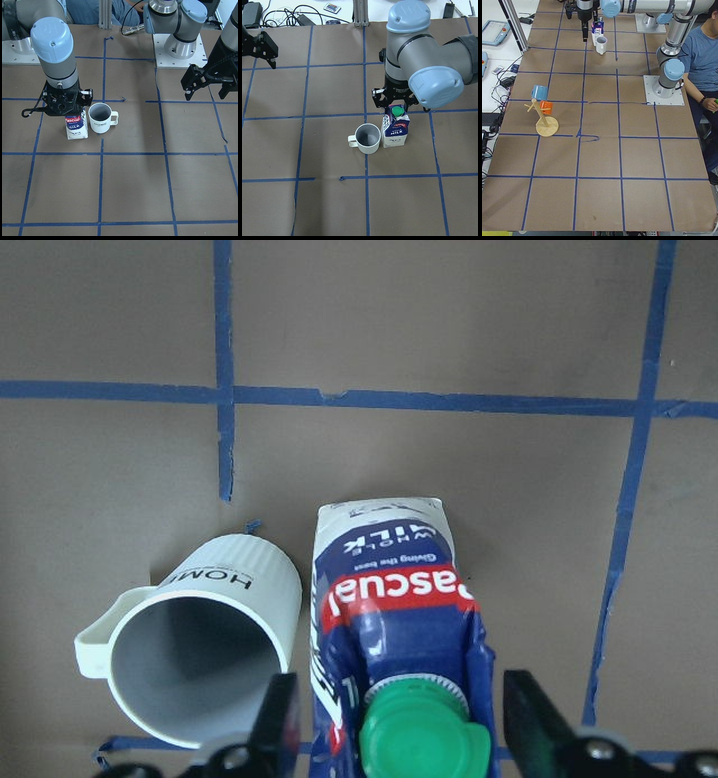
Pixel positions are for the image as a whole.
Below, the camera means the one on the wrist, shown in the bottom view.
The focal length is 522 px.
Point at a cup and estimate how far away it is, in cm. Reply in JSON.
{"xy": [212, 632], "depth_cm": 33.2}
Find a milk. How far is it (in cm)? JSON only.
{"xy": [388, 564], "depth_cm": 16.9}
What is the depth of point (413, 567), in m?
0.164
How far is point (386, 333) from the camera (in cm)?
29.3
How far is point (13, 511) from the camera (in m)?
0.319
